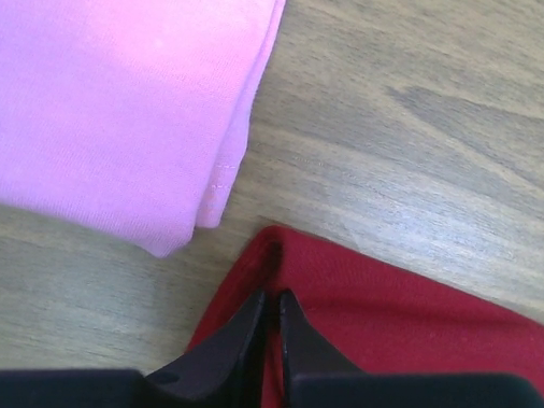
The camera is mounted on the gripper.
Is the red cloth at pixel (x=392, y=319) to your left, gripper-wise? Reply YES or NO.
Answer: NO.
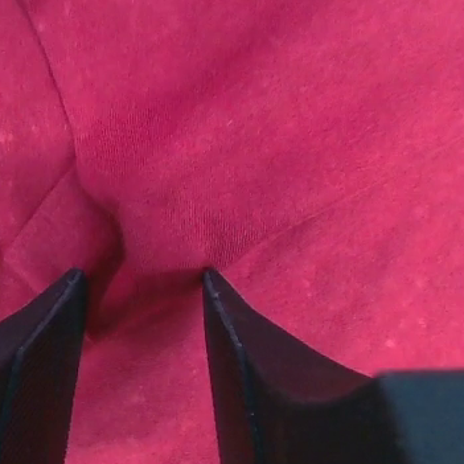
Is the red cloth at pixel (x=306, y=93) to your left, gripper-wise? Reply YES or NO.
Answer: NO.
